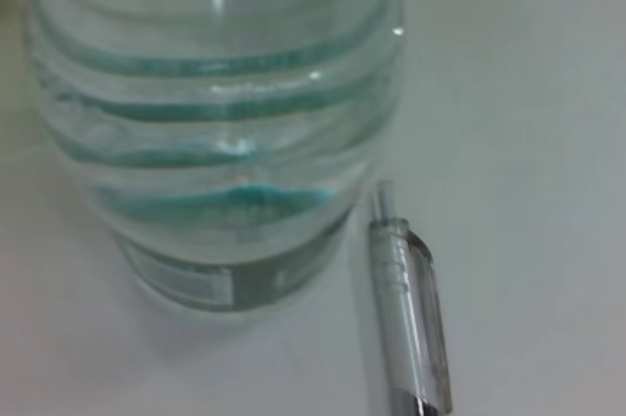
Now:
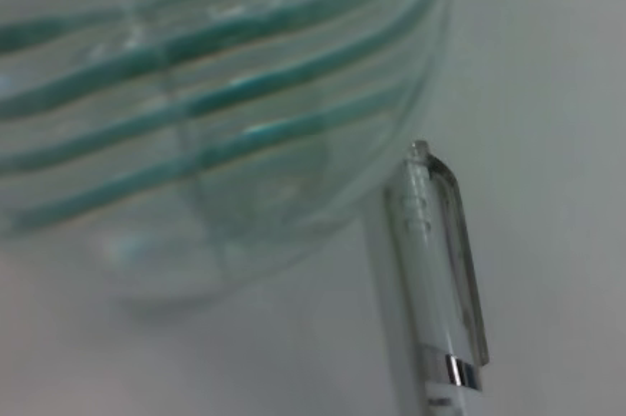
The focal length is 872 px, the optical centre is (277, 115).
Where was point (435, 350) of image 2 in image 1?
[406, 393]
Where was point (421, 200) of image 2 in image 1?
[400, 266]
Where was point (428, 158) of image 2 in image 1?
[408, 234]
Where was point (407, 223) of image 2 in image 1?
[388, 286]
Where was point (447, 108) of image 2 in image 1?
[425, 194]
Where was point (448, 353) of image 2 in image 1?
[417, 396]
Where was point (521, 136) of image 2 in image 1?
[486, 222]
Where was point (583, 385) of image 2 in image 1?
out of view
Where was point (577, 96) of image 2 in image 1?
[533, 193]
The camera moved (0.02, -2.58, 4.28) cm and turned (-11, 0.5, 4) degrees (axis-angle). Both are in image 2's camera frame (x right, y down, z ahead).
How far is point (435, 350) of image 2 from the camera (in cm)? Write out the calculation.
Match in image 1: (406, 393)
Lens distortion: small
With the camera's turn undone = (406, 393) rotated by (11, -0.5, -4) degrees = (406, 208)
Parallax in y = 208 - 350 = -142 px
Pixels from centre = 208 - 115 = 93 px
Depth = (focal length × move down - pixels from centre × move ahead) / parallax = (872 × (-2.58) - 93 × 4.28) / (-142) = (-2249.76 - 398.04) / (-142) = -2647.8 / (-142) = 18.6 cm
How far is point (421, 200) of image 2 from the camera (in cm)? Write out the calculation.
Match in image 1: (400, 266)
Lens distortion: small
With the camera's turn undone = (400, 266) rotated by (11, -0.5, -4) degrees = (395, 89)
Parallax in y = 89 - 200 = -111 px
Pixels from centre = 89 - 115 = -26 px
Depth = (focal length × move down - pixels from centre × move ahead) / parallax = (872 × (-2.58) - (-26) × 4.28) / (-111) = (-2249.76 - (-111.28)) / (-111) = -2138.48 / (-111) = 19.3 cm
